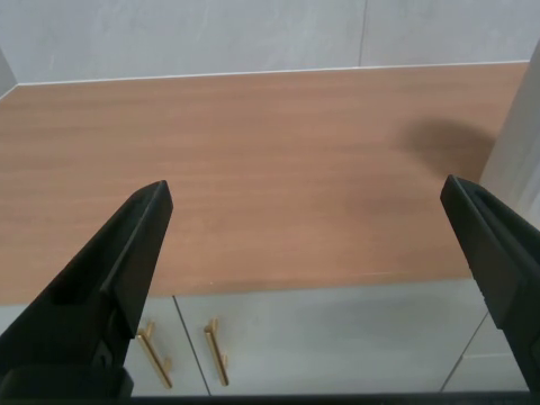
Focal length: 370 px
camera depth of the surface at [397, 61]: 33.7 in
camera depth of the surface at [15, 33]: 30.4 in
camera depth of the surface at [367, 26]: 31.4 in
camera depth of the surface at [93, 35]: 30.8 in
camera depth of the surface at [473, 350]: 22.0 in
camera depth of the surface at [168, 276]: 15.9 in
